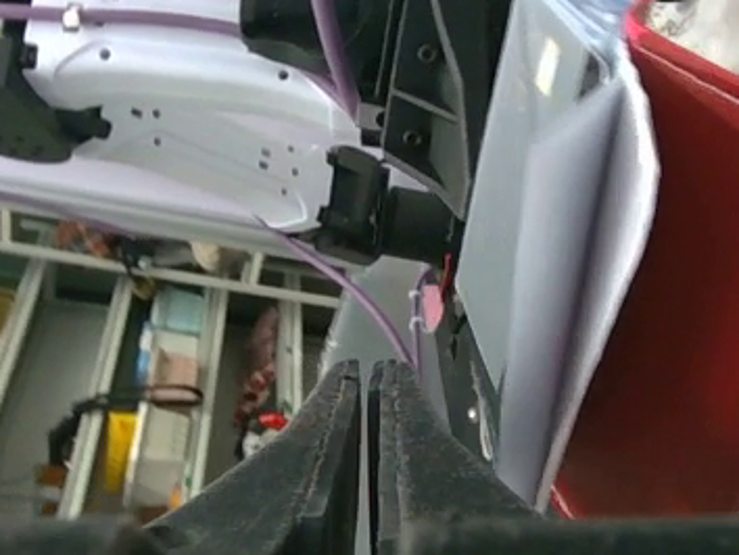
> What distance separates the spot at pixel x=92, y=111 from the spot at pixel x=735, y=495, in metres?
About 0.459 metres.
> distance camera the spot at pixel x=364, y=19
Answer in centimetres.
The camera is 35.2 centimetres from the spot at pixel x=364, y=19.
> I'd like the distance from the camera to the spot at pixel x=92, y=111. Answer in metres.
It's about 0.504 metres away.
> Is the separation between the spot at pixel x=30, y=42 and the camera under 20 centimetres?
no
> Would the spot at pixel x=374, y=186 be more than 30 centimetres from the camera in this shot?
yes
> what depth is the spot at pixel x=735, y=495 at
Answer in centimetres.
Around 12.8 centimetres.
